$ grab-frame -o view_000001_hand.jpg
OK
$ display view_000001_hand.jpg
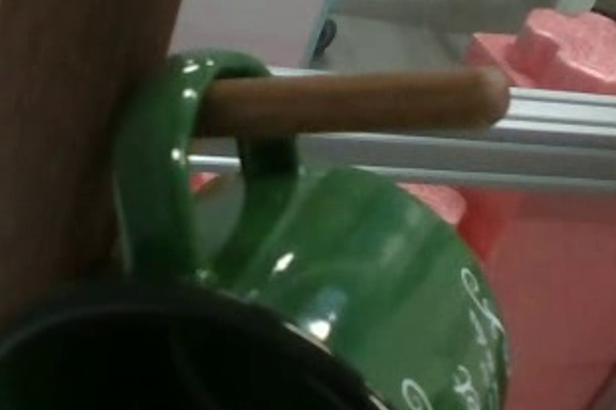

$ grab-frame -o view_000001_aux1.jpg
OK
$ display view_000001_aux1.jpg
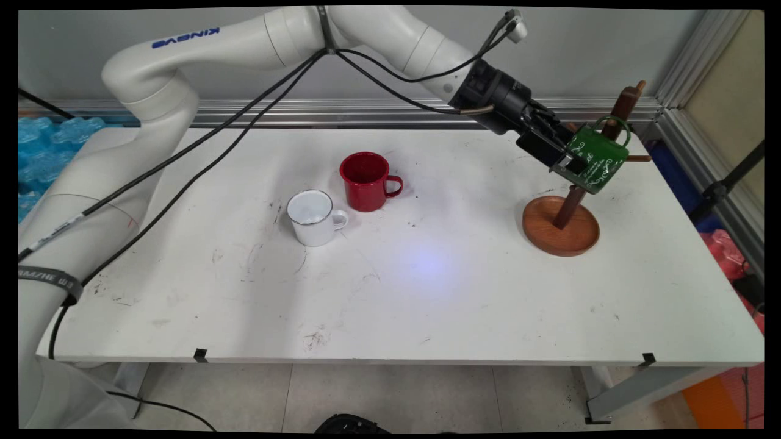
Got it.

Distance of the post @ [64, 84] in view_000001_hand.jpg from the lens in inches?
about 7.7 inches
